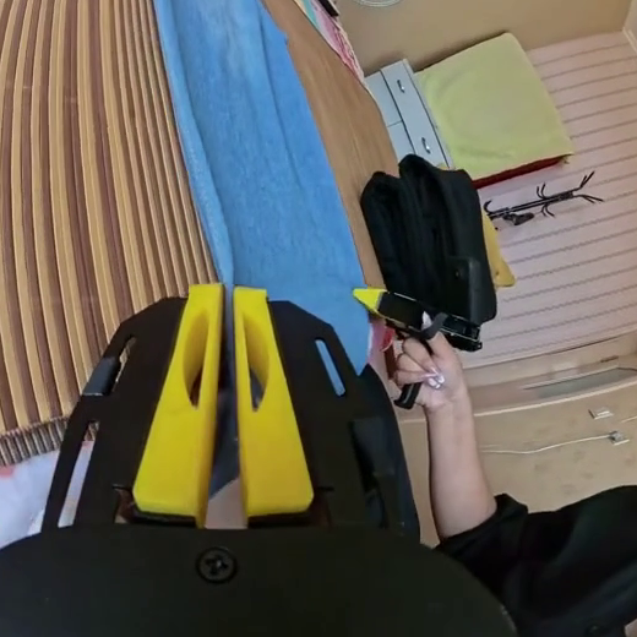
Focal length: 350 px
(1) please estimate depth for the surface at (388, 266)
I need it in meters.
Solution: 0.60 meters.
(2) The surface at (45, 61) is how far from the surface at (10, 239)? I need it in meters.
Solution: 0.10 meters.
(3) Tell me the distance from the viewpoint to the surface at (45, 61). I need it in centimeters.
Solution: 10 centimeters.
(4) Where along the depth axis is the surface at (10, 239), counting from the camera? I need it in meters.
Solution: 0.08 meters.
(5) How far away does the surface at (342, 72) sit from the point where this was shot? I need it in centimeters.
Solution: 82 centimeters.
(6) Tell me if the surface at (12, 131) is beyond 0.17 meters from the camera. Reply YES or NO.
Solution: NO.
